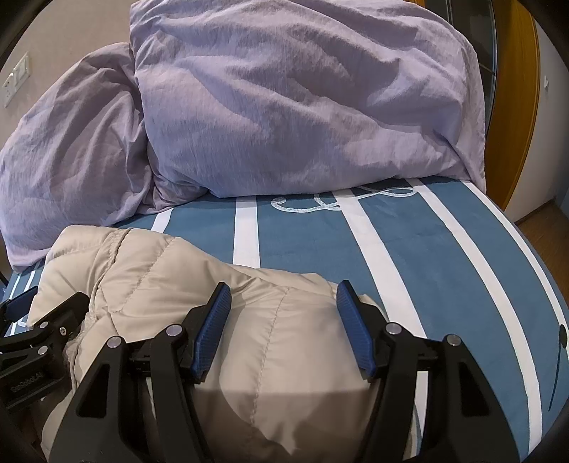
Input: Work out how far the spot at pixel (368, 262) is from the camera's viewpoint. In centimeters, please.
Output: 20.1 centimeters
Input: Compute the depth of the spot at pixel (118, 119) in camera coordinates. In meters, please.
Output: 0.228 meters
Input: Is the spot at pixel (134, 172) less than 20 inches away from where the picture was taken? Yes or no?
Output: yes
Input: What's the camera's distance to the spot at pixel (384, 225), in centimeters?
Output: 23.4 centimeters
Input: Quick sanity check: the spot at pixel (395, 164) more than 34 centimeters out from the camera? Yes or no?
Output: no
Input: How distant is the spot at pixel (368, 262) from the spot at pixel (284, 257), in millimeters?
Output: 83 millimeters
